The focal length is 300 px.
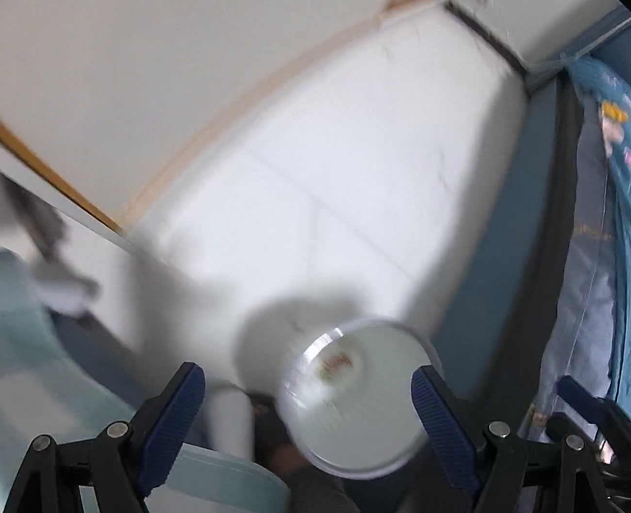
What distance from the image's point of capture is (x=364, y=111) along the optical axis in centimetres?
66.1

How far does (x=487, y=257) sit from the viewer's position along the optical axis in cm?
58.7

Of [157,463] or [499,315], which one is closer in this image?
[157,463]

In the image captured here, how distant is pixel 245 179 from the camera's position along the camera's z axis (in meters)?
0.548

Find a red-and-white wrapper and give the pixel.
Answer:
(337,365)

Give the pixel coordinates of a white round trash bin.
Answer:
[358, 446]

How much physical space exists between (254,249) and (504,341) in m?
0.444

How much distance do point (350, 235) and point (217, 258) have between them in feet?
0.836

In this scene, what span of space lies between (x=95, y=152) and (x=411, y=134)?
2.221 feet

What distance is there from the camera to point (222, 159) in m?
0.545

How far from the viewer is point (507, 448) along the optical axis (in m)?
0.055

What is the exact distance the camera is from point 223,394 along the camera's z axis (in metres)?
0.437

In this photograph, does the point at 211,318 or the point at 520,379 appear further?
the point at 211,318

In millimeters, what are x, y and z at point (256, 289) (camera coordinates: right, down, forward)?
(-102, 58, 514)

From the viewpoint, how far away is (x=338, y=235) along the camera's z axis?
0.573 metres

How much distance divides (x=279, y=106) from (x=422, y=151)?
0.356 metres

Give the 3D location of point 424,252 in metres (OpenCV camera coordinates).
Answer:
(0.236, -0.013, 0.618)

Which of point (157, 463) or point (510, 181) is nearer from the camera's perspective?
point (157, 463)

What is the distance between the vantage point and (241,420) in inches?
14.36
